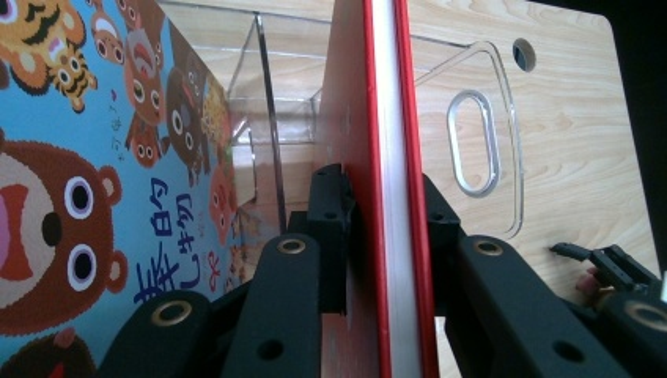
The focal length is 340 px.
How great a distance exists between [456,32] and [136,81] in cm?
41.3

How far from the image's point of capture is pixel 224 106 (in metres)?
0.265

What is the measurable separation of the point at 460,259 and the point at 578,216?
0.537 m

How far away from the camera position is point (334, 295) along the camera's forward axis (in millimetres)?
85

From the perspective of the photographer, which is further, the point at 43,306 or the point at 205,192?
the point at 205,192

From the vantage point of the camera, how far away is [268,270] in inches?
2.66

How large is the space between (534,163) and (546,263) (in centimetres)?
13.7

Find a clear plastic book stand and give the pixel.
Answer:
[472,142]

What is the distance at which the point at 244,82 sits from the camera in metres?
0.239

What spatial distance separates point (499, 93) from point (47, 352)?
0.256 metres

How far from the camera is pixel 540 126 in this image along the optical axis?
48.2 centimetres

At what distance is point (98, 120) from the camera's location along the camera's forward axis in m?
0.102

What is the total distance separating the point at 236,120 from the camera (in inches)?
10.90

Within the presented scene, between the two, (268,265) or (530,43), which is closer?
(268,265)

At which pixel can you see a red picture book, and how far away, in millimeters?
[389,118], 82 millimeters

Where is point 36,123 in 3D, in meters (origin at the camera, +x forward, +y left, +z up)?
(0.079, 0.069, 0.015)

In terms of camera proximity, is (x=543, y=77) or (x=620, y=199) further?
(x=620, y=199)

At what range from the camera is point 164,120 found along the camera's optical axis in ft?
0.495

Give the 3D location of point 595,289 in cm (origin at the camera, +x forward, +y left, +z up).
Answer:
(46.0, -35.7, -13.6)
